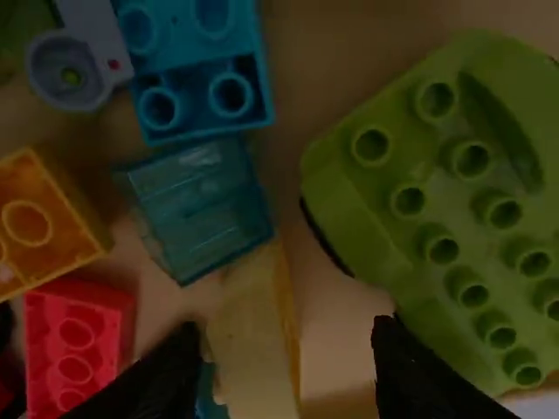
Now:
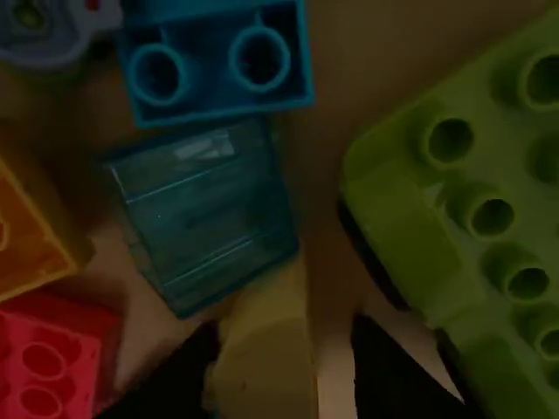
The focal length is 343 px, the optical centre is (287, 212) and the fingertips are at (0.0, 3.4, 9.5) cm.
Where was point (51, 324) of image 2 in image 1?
[81, 302]
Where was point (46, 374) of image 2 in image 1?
[79, 345]
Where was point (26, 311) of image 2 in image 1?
[62, 292]
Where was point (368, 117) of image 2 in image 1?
[323, 128]
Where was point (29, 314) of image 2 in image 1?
[64, 295]
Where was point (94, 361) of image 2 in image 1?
[116, 331]
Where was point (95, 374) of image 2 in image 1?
[117, 342]
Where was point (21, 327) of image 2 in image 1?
[58, 306]
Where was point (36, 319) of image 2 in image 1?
[69, 299]
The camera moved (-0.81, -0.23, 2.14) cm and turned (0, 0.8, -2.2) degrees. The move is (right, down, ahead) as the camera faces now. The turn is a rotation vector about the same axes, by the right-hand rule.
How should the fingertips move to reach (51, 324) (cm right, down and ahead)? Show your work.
Same point in image 1: (81, 302)
Lens distortion: small
Corrected for the turn = (81, 302) rotated by (0, -0.8, 2.2) degrees = (71, 295)
Shift in y = 295 − 324 = -29 px
Pixels from centre = 295 − 212 = 83 px
Depth = (focal length × move down − pixels from centre × move ahead) / shift = (343 × (-0.23) − 83 × 2.14) / (-29) = (-78.89 − 177.62) / (-29) = -256.51 / (-29) = 8.8 cm
Right of the camera = (x − centre x) × depth / focal length = (51 − 287) × 8.8 / 343 = -6.1 cm
Down from the camera = (y − centre y) × depth / focal length = (324 − 212) × 8.8 / 343 = 2.9 cm
Offset = (right, down, depth) − fingertips = (-6.1, 2.9, 8.8) − (0.0, 3.4, 9.5) = (-6.1, -0.5, -0.7) cm
Between the fingers? no
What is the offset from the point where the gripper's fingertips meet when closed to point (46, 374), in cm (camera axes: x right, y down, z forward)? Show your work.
Same point in image 1: (79, 345)
Lens distortion: small
Corrected for the turn = (79, 345) rotated by (0, -0.8, 2.2) degrees = (67, 338)
Shift in y = 338 − 374 = -36 px
Pixels from centre = 338 − 212 = 126 px
Depth = (focal length × move down − pixels from centre × move ahead) / shift = (343 × (-0.23) − 126 × 2.14) / (-36) = (-78.89 − 269.64) / (-36) = -348.53 / (-36) = 9.7 cm
Right of the camera ≈ -6.9 cm
Down from the camera ≈ 4.7 cm
Offset = (right, down, depth) − fingertips = (-6.9, 4.7, 9.7) − (0.0, 3.4, 9.5) = (-6.9, 1.3, 0.2) cm
Between the fingers? no
